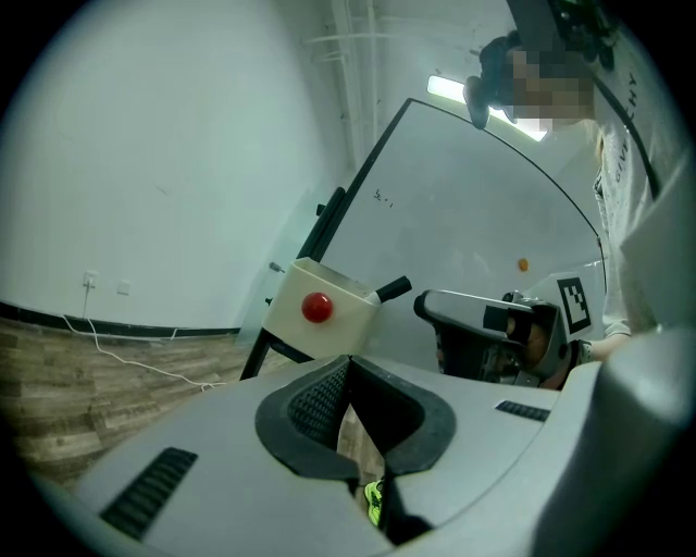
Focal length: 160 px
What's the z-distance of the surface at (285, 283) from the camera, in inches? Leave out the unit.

7.0

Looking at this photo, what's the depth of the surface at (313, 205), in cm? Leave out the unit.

244.7

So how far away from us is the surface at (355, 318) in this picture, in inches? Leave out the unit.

6.7

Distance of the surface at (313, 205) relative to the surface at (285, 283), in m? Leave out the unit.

2.586

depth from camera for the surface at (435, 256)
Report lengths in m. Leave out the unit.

0.291

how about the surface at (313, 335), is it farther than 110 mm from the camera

yes

